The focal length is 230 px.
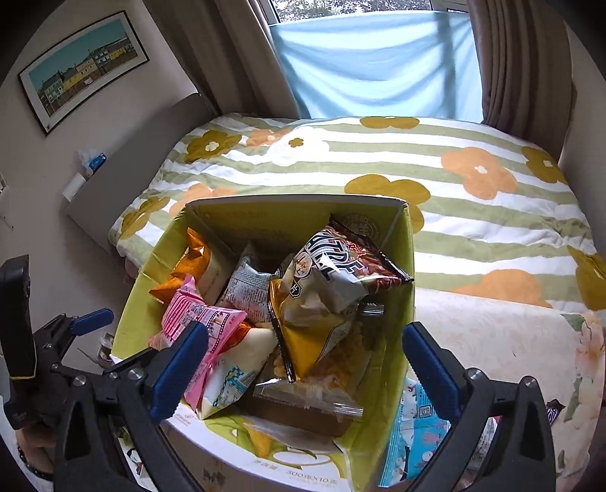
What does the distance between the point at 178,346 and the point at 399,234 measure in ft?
0.66

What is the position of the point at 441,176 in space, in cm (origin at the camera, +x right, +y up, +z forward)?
(44.2, 26.3, 61.8)

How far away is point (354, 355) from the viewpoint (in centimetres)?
20.3

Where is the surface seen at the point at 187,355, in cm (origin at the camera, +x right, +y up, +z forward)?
(-5.2, -4.3, 8.9)

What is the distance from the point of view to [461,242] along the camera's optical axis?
488 mm

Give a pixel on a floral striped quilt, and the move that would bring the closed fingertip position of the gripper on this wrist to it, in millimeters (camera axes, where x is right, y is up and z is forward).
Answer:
(455, 170), offset (504, 329, 482)

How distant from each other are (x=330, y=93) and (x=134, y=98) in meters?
1.16

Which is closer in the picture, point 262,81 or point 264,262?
point 264,262

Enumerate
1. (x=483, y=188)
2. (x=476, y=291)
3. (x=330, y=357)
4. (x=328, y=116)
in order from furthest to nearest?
1. (x=328, y=116)
2. (x=483, y=188)
3. (x=476, y=291)
4. (x=330, y=357)

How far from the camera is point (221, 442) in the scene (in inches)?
5.54

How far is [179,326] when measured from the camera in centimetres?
20.5

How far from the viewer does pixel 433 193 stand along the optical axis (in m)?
0.59

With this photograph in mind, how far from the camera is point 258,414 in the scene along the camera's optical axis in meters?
0.24

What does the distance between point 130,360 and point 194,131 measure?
1.37 m

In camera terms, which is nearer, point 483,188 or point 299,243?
point 299,243

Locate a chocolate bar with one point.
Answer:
(555, 409)

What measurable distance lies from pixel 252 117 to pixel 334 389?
55.97 inches

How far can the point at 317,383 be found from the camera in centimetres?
19.3

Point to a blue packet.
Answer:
(417,447)

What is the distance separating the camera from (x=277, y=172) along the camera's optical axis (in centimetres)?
85.8
